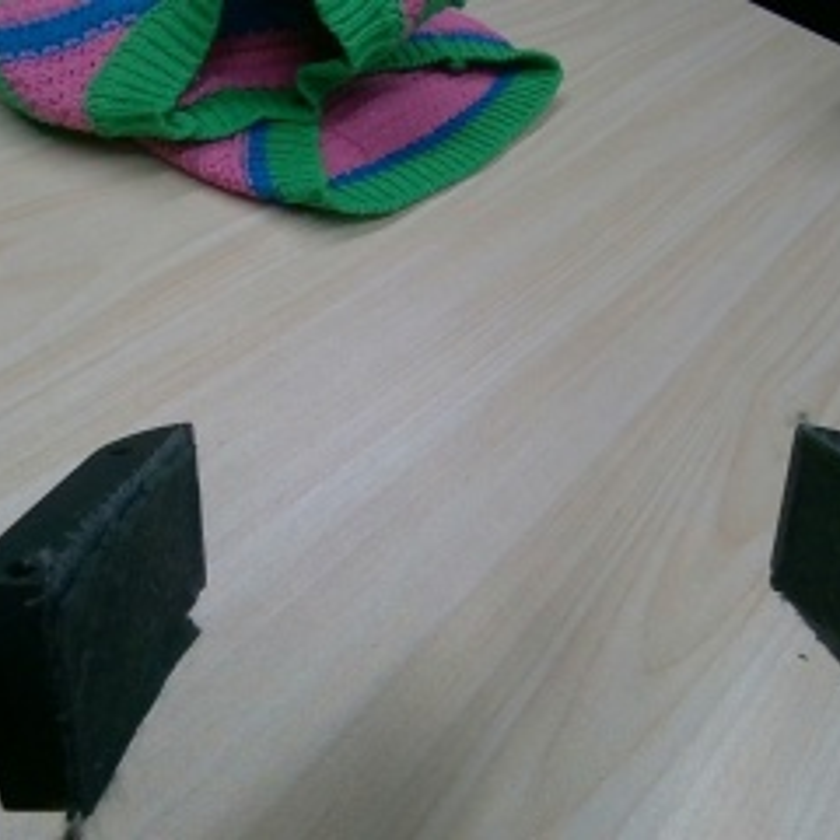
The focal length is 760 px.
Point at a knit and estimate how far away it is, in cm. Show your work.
Location: (260, 89)
Edges: (12, 108), (547, 108)
Apparent size = 547 - 12 = 535 px
Actual size ≈ 18.5 cm
Depth = focal length · actual size / apparent size = 760 · 18.5 / 535 = 26.3 cm
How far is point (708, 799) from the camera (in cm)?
14.4
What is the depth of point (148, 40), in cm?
22.4
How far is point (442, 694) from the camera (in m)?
0.147
